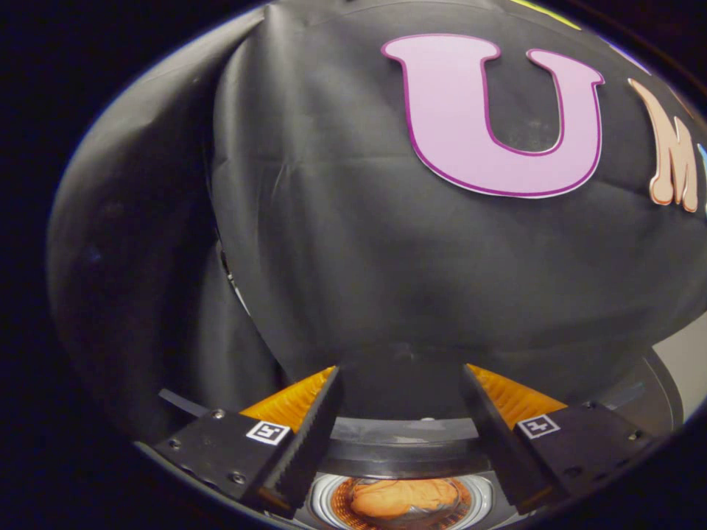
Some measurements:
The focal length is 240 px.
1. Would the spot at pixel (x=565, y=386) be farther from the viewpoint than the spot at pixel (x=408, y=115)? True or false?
True
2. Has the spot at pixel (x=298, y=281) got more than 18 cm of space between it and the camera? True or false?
True
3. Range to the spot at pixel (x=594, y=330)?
Roughly 26.6 cm.
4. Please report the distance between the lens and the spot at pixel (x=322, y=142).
27.3 cm or so.
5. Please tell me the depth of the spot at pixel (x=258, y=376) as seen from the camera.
Somewhere near 31.1 cm.
